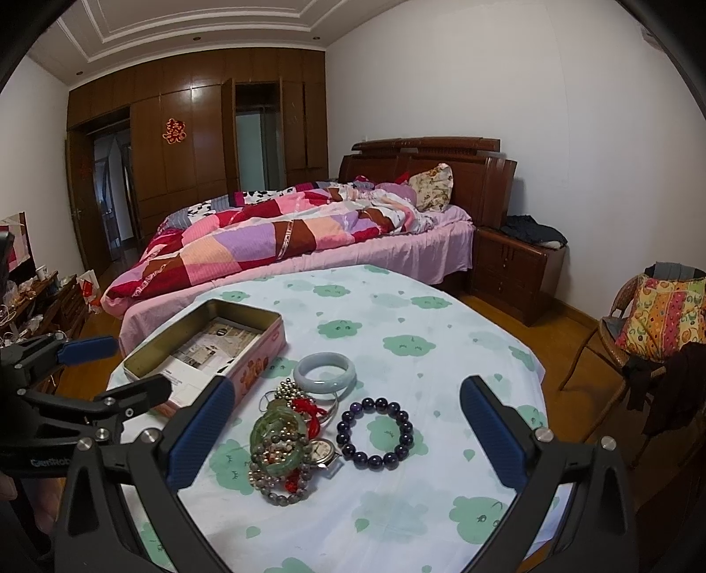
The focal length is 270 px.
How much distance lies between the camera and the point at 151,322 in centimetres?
79.8

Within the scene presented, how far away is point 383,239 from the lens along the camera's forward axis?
130.9cm

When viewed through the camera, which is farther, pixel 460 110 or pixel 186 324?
pixel 460 110

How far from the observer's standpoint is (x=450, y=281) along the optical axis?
5.273ft

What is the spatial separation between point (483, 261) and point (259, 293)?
4.760 ft

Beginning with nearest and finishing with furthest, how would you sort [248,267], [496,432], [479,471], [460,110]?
1. [496,432]
2. [479,471]
3. [248,267]
4. [460,110]

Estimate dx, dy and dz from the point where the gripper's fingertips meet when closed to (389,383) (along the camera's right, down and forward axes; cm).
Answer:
(5.1, 6.0, 17.4)

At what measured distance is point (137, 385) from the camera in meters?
0.110

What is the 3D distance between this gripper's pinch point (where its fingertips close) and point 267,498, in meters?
0.156

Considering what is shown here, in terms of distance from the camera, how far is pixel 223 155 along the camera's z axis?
8.977 ft

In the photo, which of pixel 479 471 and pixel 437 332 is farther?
pixel 437 332

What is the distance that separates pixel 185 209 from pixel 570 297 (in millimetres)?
2918

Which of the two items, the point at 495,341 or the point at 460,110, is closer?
the point at 495,341

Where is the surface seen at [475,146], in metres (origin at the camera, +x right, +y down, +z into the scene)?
(0.904, -1.064, 1.482)

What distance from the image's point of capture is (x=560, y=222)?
1.256 m

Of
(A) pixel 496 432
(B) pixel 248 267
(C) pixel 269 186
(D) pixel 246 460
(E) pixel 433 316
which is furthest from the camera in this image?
(C) pixel 269 186

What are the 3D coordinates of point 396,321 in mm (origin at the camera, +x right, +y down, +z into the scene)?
(79, 32, 410)

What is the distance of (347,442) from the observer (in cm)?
23.0

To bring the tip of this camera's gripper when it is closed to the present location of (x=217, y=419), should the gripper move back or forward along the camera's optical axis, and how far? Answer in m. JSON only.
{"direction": "back", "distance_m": 0.041}

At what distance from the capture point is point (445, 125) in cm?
175.5

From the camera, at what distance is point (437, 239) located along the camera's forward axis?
1.397 m

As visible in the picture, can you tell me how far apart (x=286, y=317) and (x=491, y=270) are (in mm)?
1446

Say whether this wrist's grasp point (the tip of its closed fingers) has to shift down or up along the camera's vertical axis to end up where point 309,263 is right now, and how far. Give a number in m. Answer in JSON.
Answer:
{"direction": "up", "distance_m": 0.188}

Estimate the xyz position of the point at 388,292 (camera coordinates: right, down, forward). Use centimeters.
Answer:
(8.0, -1.6, 48.8)

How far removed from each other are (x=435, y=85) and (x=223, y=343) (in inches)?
96.39

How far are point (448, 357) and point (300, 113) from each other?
3.677 meters

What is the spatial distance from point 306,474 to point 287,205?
4.485ft
